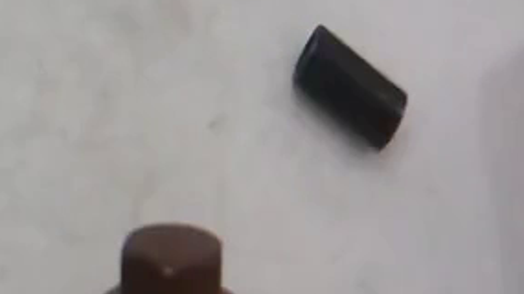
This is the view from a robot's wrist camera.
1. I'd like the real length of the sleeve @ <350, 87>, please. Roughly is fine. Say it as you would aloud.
three centimetres
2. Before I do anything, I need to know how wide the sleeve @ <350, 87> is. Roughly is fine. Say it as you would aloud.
two centimetres
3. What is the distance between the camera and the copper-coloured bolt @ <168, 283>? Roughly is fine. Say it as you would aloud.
ten centimetres
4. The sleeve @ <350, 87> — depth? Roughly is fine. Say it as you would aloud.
twenty-six centimetres
